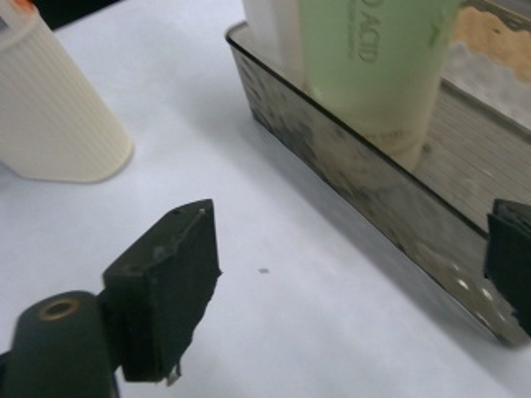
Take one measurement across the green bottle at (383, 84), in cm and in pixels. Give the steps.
Physical span ≈ 6.8 cm
Endpoints: (307, 84), (437, 84)
Apparent span = 437 − 307 = 130 px
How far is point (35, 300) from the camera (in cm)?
23.3
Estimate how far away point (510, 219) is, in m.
0.086
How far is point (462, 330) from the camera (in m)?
0.205
